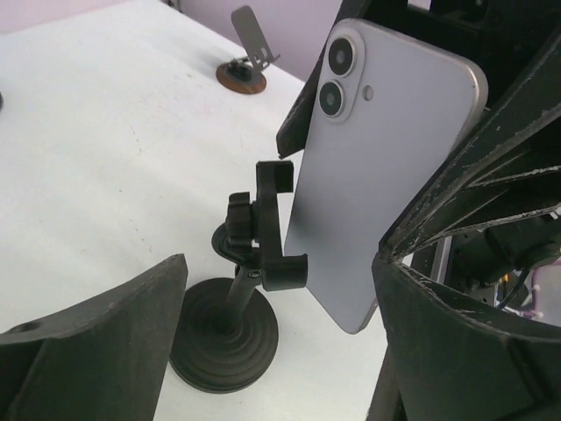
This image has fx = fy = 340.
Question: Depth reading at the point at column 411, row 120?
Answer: About 0.125 meters from the camera.

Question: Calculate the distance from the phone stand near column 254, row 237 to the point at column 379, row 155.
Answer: Close to 0.084 meters.

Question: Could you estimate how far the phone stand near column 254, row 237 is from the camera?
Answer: It's roughly 0.192 meters from the lens.

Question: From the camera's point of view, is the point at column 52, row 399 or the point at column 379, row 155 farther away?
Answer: The point at column 379, row 155, by depth.

